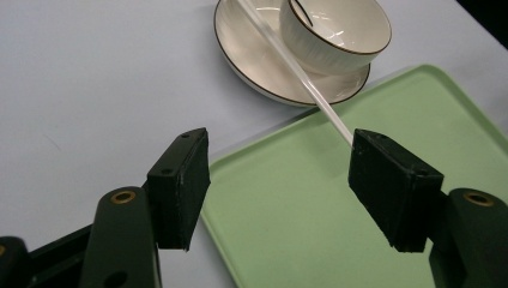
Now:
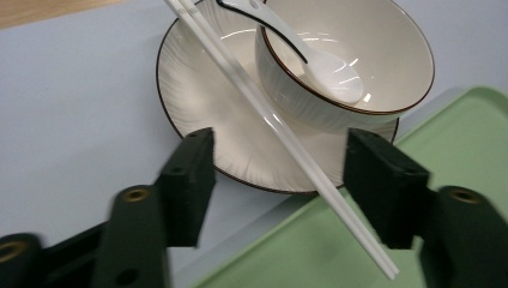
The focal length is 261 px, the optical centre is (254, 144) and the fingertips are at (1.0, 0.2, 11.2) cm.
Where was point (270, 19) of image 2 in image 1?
out of view
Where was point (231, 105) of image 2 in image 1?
[257, 54]
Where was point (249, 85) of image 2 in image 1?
[274, 38]
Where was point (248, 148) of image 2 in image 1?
[269, 82]
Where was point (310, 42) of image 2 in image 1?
[314, 18]
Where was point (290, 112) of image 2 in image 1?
[300, 55]
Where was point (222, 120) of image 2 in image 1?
[251, 63]
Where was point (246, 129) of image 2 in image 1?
[267, 70]
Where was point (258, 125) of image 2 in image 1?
[275, 67]
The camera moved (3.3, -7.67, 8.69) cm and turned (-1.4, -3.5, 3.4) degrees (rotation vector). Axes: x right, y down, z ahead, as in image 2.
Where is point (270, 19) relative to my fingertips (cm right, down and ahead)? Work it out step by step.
Same point in image 1: out of view, so can't triangulate
Estimated depth: about 14.2 cm
Right of the camera = (x - centre x) * depth / focal length = (270 - 254) * 14.2 / 261 = 0.9 cm
Down from the camera = (y - centre y) * depth / focal length = (19 - 144) * 14.2 / 261 = -6.8 cm
From the fingertips = (right, down, depth) - fingertips = (0.9, -6.8, 14.2) - (1.0, 0.2, 11.2) = (-0.1, -7.0, 3.0) cm
Between the fingers? no
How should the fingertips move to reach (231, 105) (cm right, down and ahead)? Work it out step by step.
Same point in image 1: (257, 54)
Lens distortion: small
Corrected for the turn = (257, 54) rotated by (1.4, 3.5, -3.4) degrees = (267, 46)
Disparity in y = 46 - 105 = -59 px
Pixels from centre = 46 - 144 = -98 px
Depth = (focal length * move down - pixels from centre * move ahead) / disparity = (261 * (-7.67) - (-98) * 8.69) / (-59) = (-2001.87 - (-851.62)) / (-59) = -1150.25 / (-59) = 19.5 cm
Right of the camera = (x - centre x) * depth / focal length = (231 - 254) * 19.5 / 261 = -1.7 cm
Down from the camera = (y - centre y) * depth / focal length = (105 - 144) * 19.5 / 261 = -2.9 cm
From the fingertips = (right, down, depth) - fingertips = (-1.7, -2.9, 19.5) - (1.0, 0.2, 11.2) = (-2.7, -3.1, 8.3) cm
Between the fingers? no
